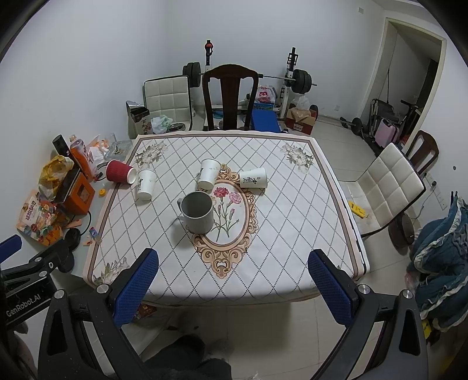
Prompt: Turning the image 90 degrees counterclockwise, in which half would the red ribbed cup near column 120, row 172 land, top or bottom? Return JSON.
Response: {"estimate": "bottom"}

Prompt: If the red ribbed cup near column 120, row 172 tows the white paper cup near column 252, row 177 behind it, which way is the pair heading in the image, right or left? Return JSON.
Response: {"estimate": "left"}

